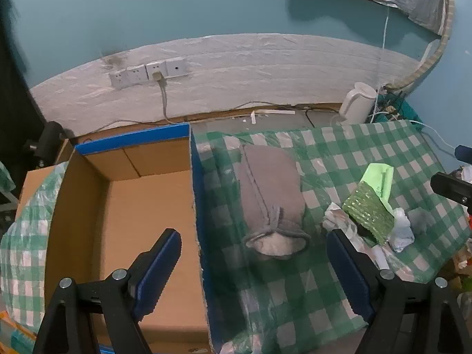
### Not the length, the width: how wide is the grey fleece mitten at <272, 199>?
0.092 metres

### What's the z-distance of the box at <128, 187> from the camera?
0.355 metres

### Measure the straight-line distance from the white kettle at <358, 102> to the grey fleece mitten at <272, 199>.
0.787 metres

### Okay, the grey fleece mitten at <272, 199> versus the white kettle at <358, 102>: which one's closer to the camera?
the grey fleece mitten

